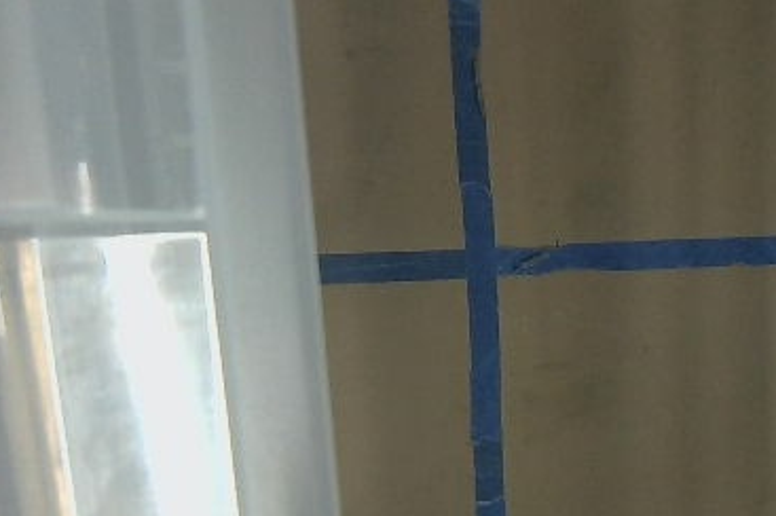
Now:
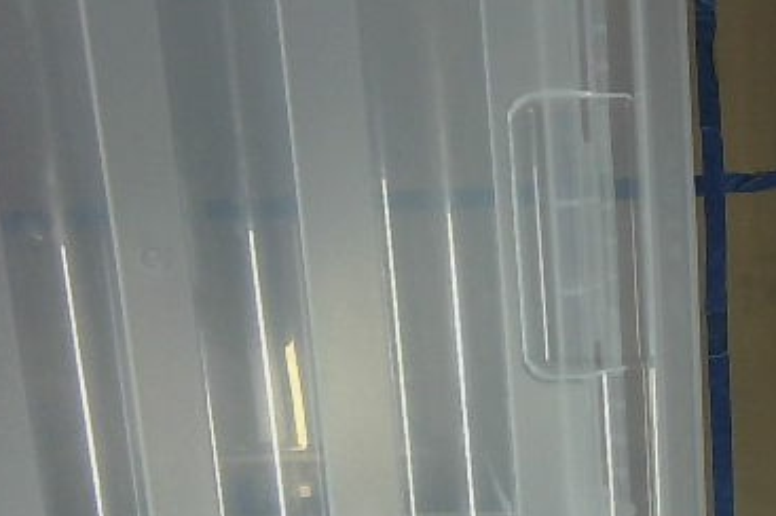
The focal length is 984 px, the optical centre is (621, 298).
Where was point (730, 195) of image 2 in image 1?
[504, 279]
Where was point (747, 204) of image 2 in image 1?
[528, 291]
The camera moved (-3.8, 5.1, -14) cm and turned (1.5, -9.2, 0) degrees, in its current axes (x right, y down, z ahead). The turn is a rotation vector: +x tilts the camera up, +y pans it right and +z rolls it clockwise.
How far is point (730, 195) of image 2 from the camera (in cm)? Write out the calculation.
Match in image 1: (504, 279)
Lens distortion: small
With the camera's turn undone = (504, 279) rotated by (-1.5, 9.2, 0) degrees = (663, 305)
Parallax in y = 305 - 195 = 110 px
Pixels from centre = 305 - 298 = 7 px
Depth = (focal length · move down - pixels from centre · move ahead) / parallax = (984 · 5.1 - 7 · (-14)) / 110 = (5018.4 - (-98)) / 110 = 5116.4 / 110 = 46.5 cm
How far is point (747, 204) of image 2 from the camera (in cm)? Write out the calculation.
Match in image 1: (528, 291)
Lens distortion: small
With the camera's turn undone = (528, 291) rotated by (-1.5, 9.2, 0) degrees = (686, 317)
Parallax in y = 317 - 204 = 113 px
Pixels from centre = 317 - 298 = 19 px
Depth = (focal length · move down - pixels from centre · move ahead) / parallax = (984 · 5.1 - 19 · (-14)) / 113 = (5018.4 - (-266)) / 113 = 5284.4 / 113 = 46.8 cm
